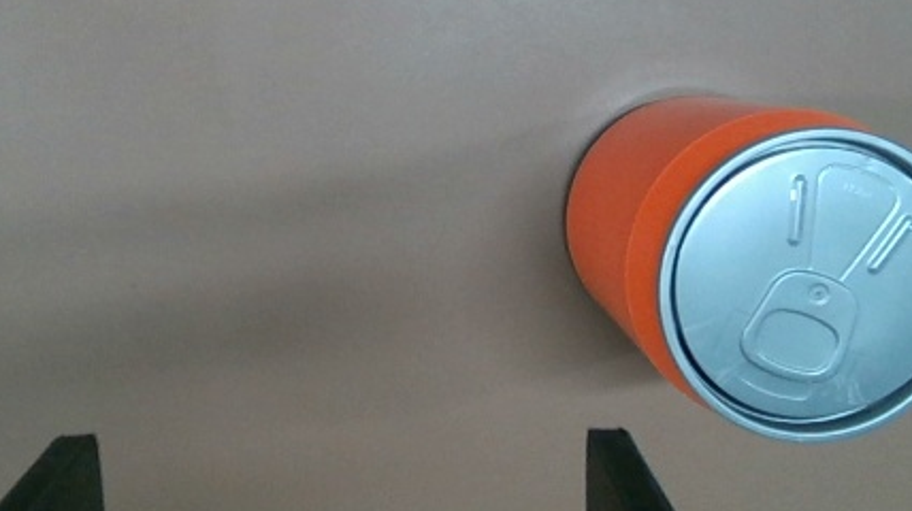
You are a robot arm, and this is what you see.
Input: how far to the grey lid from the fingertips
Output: 0.342 metres
